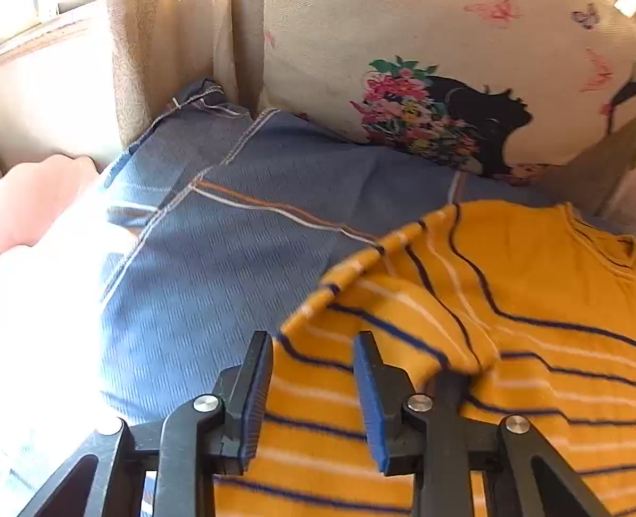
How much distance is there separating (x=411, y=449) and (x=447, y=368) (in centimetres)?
11.1

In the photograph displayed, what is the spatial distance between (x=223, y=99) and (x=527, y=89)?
1.138 feet

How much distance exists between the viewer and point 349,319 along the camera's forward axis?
20.9cm

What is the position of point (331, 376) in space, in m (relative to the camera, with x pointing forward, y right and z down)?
(0.187, 0.008, 0.071)

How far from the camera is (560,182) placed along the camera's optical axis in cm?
34.6

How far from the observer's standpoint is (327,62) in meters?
0.242

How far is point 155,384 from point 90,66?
578mm

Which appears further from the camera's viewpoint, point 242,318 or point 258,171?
point 258,171

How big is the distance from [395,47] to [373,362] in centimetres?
22.4

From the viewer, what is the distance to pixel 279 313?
0.216 meters

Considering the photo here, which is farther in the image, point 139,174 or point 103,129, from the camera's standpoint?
point 103,129

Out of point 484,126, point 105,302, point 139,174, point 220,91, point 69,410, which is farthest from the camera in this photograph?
point 220,91

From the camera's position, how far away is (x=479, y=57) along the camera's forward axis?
0.188 m

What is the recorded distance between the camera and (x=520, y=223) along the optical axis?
0.262m

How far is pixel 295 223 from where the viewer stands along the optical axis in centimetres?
25.7

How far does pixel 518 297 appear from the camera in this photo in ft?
0.735

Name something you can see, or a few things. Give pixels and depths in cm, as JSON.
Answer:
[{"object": "sweater", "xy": [555, 375], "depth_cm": 18.7}]

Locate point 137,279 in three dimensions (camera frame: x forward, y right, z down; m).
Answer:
(0.218, -0.136, 0.016)
